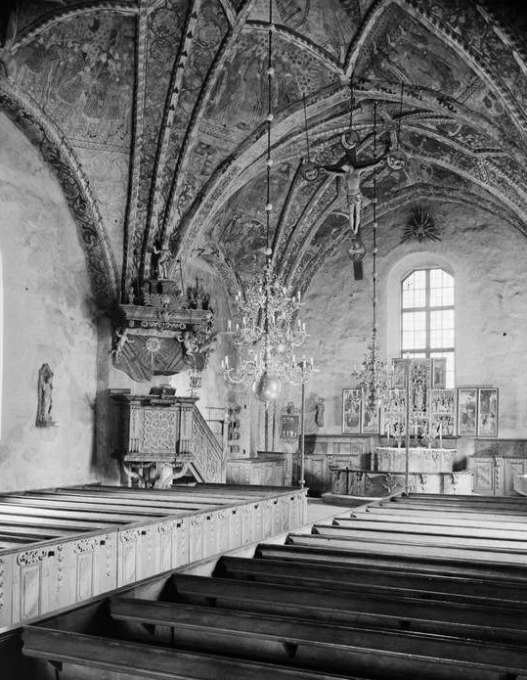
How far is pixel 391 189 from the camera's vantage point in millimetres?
19751

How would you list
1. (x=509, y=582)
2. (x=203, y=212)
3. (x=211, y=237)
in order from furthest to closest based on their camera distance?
(x=211, y=237) > (x=203, y=212) > (x=509, y=582)

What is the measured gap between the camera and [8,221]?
1209 centimetres

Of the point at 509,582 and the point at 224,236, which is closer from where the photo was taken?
the point at 509,582

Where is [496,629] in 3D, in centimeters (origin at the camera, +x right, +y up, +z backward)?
(124, -154, -430)

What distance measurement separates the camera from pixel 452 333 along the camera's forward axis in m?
20.3

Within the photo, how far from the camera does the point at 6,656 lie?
3880 mm

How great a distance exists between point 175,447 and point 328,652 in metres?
10.6

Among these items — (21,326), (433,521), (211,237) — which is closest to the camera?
(433,521)

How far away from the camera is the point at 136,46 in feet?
39.2

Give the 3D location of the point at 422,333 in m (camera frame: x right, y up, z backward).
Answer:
(4.18, 0.19, -20.72)

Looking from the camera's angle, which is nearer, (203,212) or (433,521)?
(433,521)

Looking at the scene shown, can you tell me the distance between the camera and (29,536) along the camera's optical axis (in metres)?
7.03

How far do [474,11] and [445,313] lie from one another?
11157 millimetres

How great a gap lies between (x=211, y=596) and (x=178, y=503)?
5.51 m

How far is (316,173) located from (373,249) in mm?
2315

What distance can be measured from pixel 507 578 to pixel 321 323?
15.7 meters

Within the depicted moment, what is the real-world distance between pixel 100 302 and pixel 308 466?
8867 millimetres

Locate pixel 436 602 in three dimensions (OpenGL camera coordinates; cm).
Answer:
(101, -152, -468)

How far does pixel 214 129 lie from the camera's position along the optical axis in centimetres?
1376

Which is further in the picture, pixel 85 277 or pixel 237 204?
pixel 237 204

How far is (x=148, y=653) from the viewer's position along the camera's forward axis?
11.7ft

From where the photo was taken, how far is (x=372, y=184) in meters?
19.0
